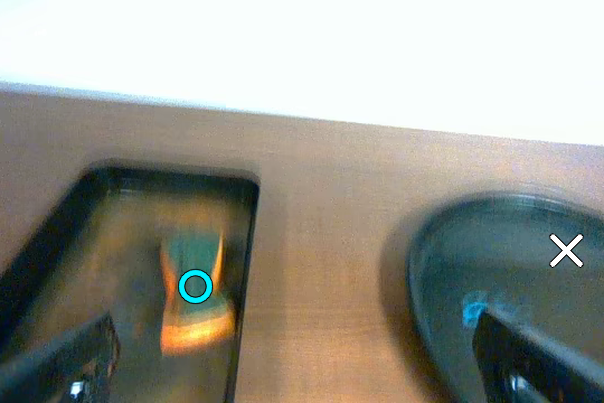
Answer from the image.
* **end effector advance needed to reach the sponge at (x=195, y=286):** 159 mm
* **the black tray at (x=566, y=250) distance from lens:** 414 mm
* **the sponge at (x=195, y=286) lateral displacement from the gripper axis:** left by 82 mm
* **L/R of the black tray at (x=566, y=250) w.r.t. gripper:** right
